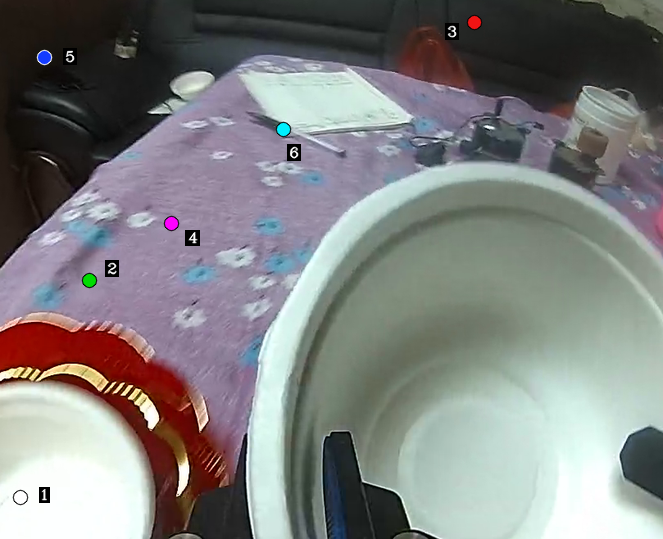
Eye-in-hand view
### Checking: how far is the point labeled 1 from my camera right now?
18.6 cm.

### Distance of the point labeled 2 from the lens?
34.1 cm, roughly.

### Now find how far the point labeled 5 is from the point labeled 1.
Just about 143.4 cm.

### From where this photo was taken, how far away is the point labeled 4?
Estimated at 40.4 cm.

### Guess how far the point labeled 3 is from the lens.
139.1 cm.

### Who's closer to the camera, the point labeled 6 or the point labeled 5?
the point labeled 6

